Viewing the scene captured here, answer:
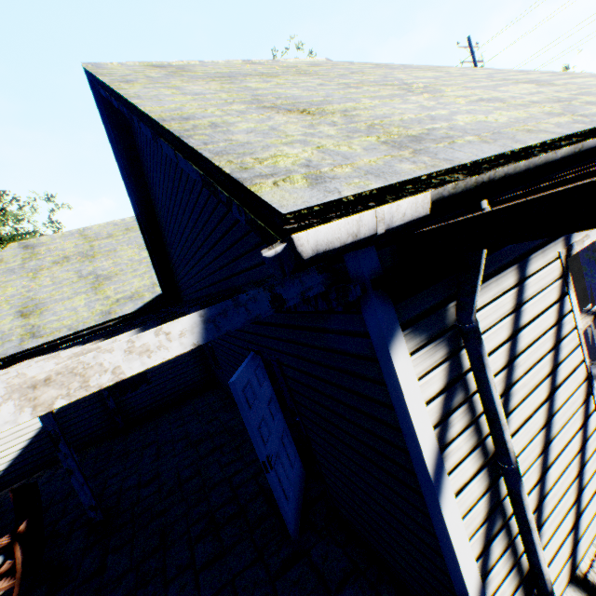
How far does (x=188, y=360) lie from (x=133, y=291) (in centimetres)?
307

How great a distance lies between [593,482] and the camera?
8.99 ft

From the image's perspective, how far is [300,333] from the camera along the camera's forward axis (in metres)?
2.72

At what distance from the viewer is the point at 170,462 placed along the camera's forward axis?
6625mm

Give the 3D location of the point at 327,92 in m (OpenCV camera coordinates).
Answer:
(0.35, -2.46, 3.58)

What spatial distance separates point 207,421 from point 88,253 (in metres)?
8.92

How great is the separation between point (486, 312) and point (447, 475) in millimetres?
1122

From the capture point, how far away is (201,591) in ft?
11.5

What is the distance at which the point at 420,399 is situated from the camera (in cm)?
179

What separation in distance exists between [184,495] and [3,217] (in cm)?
2620

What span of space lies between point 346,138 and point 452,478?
234cm

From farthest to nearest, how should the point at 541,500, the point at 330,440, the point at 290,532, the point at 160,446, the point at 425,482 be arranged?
1. the point at 160,446
2. the point at 290,532
3. the point at 330,440
4. the point at 541,500
5. the point at 425,482

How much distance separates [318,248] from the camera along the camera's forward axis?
3.40ft

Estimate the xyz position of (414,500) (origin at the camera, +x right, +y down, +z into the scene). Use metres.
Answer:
(0.82, 1.42, 2.09)

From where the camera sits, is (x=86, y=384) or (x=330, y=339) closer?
(x=86, y=384)

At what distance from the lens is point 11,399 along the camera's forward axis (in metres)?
1.20

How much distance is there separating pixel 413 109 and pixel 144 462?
8501mm

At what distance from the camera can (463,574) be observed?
6.22ft

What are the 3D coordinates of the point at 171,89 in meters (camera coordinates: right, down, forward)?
(-1.48, -2.45, 3.50)

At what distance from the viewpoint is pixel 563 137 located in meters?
2.22

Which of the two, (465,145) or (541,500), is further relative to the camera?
(541,500)

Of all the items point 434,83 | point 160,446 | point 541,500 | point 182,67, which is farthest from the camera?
point 160,446

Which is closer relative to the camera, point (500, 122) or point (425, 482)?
point (425, 482)
